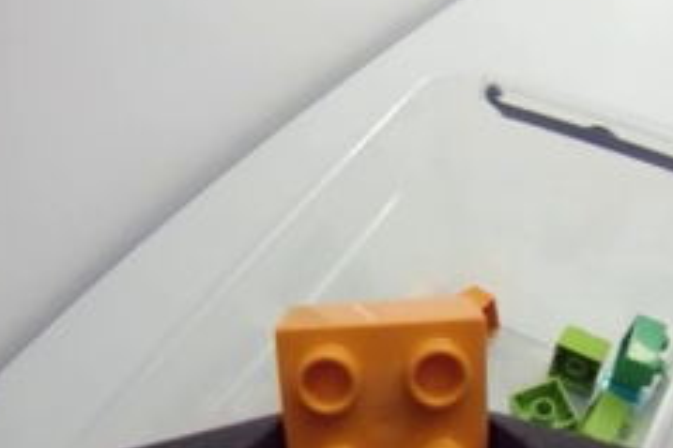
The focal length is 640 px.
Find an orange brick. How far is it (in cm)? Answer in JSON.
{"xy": [387, 395], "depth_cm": 10.0}
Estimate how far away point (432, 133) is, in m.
0.330
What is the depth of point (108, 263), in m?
0.525
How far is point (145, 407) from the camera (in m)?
0.224
